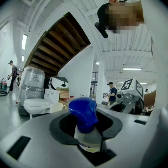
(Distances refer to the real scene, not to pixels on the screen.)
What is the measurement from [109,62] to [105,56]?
2.724 ft

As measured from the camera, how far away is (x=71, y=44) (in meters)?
1.411

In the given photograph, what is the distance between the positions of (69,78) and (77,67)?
1.693 ft

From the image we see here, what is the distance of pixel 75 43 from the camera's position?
138.0cm

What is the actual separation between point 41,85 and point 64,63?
1282mm

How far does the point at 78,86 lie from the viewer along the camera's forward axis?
1.512 metres

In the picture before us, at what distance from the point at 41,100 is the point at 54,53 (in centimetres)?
157.3

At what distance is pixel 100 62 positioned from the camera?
2.286 meters

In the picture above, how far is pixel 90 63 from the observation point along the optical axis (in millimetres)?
1497

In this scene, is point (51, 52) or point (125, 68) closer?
point (51, 52)

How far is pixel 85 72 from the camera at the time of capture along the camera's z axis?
150.9 cm

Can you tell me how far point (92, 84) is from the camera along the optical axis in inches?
229.70

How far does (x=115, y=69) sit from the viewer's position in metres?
3.100

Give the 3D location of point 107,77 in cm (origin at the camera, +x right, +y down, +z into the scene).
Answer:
(249.1, -63.6, 486.5)

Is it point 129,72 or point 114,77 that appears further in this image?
point 114,77

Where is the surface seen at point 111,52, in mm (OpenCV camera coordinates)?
(1191, -1381, 1742)
